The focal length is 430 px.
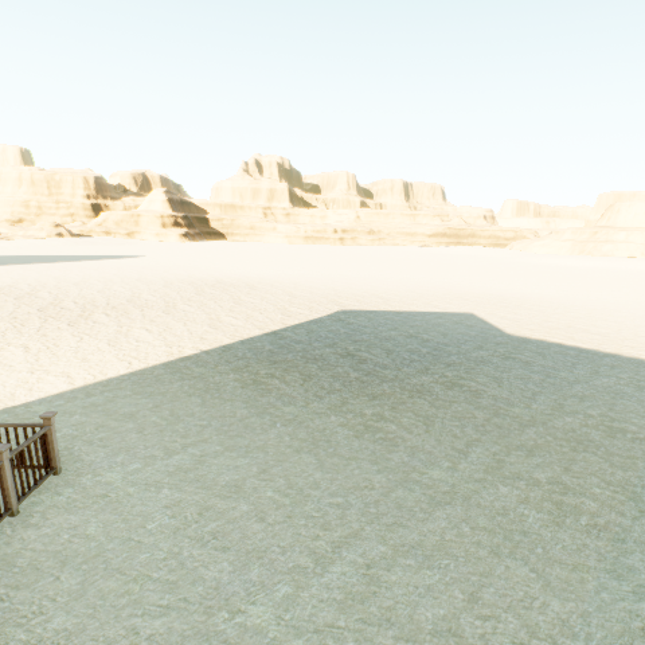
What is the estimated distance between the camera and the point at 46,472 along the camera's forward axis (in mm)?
6665

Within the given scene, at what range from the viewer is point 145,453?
24.9ft

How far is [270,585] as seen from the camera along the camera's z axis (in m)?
4.74

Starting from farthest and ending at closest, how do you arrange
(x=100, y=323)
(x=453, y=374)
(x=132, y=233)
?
(x=132, y=233), (x=100, y=323), (x=453, y=374)

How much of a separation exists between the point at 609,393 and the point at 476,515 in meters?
7.24

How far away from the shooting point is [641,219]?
6872 cm

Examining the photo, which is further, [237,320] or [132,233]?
[132,233]

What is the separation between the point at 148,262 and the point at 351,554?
41382 mm

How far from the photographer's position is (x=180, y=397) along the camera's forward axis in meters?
10.1

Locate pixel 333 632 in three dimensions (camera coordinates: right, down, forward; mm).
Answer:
(118, 3131, 4145)

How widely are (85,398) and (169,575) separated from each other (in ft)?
20.7

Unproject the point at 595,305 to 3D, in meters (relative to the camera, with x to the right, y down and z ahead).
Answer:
(16.34, -0.94, 24.72)

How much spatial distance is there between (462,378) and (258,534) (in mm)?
7858

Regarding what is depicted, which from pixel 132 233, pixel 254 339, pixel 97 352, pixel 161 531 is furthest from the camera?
pixel 132 233

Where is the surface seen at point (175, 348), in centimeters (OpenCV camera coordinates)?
(-465, 90, 1401)

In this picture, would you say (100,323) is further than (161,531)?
Yes

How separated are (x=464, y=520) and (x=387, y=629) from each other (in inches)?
84.4

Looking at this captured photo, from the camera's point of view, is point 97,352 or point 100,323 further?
point 100,323

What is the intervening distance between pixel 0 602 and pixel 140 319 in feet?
47.4

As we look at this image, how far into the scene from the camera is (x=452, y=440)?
8138 mm

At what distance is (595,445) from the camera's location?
7.96 metres

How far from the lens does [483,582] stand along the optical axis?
15.5 ft

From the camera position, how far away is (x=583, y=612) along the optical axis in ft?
14.1
